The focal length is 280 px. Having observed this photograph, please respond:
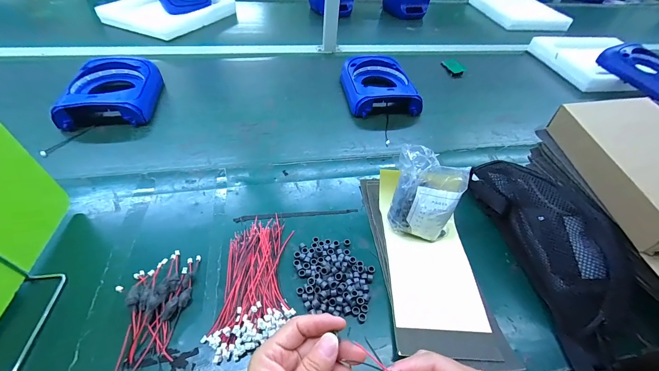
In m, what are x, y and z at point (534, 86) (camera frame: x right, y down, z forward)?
(0.598, -0.288, 0.829)

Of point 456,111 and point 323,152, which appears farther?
point 456,111

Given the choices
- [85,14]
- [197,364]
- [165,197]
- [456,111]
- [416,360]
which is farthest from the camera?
[85,14]

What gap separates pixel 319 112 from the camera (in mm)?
669

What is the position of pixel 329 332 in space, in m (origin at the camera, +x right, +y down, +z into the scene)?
(0.000, 0.122, 0.237)

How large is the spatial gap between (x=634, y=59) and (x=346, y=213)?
94.3cm

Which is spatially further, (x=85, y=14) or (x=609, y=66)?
(x=85, y=14)

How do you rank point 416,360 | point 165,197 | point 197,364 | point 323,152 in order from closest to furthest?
point 416,360 → point 197,364 → point 165,197 → point 323,152

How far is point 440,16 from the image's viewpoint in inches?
53.99

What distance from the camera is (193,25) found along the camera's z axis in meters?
0.904

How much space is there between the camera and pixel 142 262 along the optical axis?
0.398 meters

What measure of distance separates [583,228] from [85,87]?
932 millimetres

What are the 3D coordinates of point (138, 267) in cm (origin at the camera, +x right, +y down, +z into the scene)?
(-26.3, 11.2, 39.2)

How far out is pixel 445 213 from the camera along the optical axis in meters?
0.406

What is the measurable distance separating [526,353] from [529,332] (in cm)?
3.1

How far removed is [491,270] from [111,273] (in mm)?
534

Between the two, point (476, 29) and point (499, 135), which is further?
point (476, 29)

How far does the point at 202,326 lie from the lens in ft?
1.142

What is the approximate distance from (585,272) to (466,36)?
1.314 metres

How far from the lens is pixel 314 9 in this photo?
108.4cm

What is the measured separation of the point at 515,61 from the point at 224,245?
3.441 ft

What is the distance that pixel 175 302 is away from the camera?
1.149ft

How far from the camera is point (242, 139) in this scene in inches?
23.71
